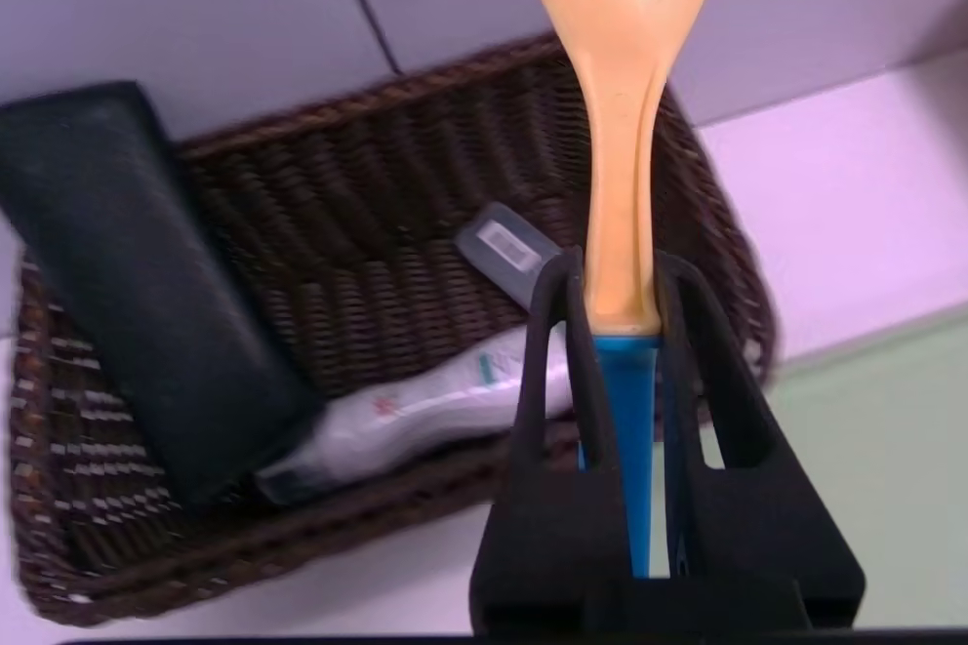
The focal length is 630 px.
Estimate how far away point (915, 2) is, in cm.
34.4
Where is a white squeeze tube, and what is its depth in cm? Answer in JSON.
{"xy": [417, 422], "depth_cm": 27.6}
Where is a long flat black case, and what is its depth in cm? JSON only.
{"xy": [133, 285], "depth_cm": 25.7}
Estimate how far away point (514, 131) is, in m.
0.329
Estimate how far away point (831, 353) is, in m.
0.317
